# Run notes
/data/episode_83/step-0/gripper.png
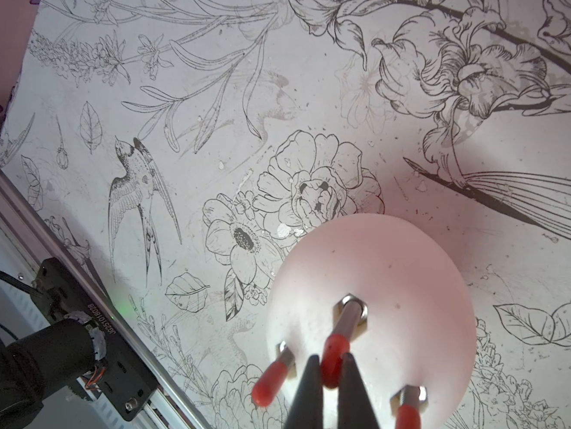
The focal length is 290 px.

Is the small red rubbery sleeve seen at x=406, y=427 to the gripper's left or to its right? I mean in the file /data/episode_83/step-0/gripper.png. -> right
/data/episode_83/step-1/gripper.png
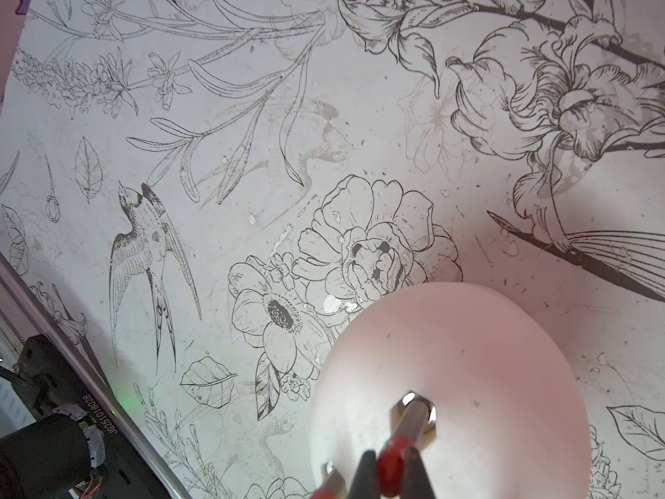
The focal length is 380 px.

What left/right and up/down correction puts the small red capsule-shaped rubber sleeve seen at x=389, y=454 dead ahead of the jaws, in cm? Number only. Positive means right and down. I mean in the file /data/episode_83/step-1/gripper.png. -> (0.0, -0.5)
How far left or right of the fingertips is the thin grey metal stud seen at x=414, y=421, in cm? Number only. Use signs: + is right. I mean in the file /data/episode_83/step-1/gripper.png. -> 0.7
